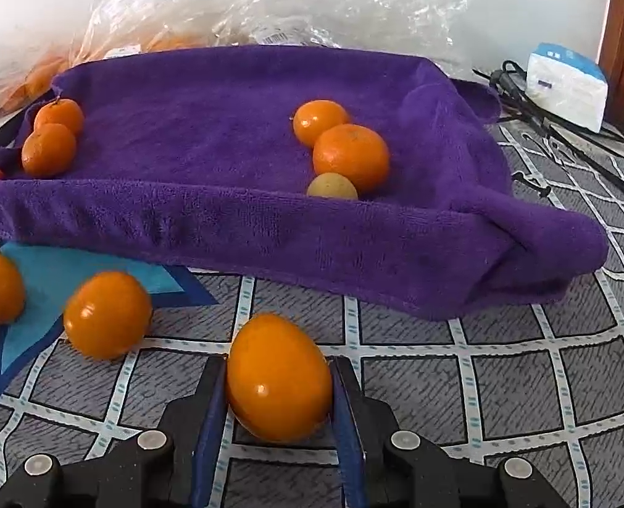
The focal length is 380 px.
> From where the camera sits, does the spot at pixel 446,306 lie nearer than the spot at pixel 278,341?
No.
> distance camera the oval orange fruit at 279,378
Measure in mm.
98
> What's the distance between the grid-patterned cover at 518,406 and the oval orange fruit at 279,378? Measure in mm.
89
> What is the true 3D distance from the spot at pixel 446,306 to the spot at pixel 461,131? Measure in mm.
101
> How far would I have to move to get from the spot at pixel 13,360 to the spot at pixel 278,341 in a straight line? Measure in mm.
122
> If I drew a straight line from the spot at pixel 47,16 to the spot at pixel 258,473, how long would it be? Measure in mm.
598
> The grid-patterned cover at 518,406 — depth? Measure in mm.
116
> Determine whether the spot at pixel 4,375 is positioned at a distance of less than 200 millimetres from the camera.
Yes.
